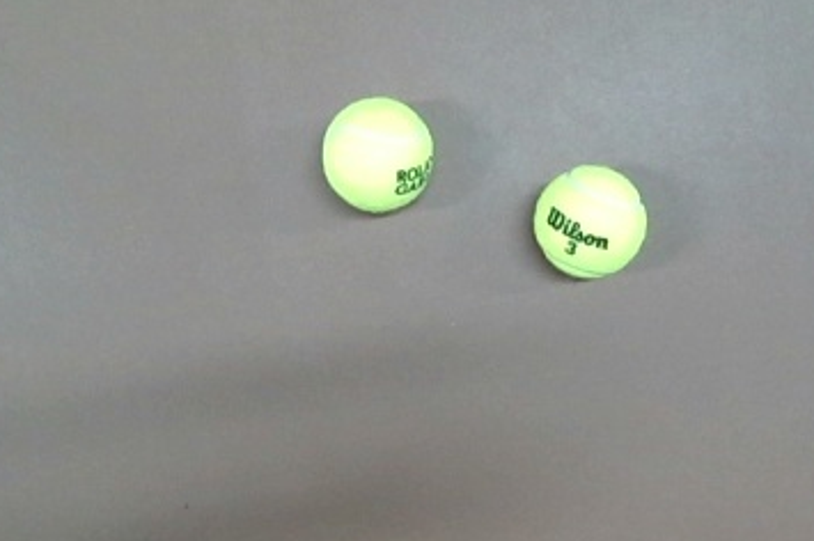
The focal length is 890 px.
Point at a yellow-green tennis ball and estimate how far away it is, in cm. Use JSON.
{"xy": [377, 140], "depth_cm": 51.3}
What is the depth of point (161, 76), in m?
0.564
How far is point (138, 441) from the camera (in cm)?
61.0
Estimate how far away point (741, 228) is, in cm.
58.5
